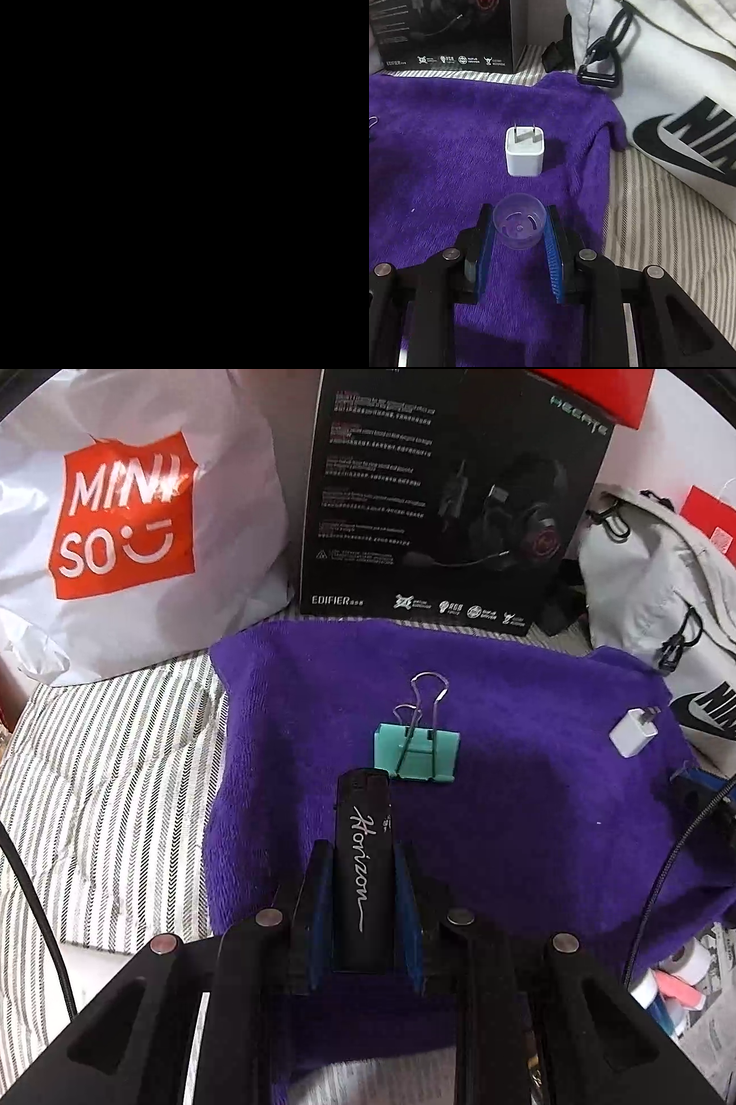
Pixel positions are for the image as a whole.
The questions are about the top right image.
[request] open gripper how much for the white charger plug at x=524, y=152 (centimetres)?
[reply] 2.7cm
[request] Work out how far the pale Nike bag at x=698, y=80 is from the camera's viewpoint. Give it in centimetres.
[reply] 10.4cm
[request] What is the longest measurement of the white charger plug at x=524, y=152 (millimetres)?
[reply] 38mm
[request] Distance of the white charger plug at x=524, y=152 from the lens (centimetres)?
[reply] 15.5cm
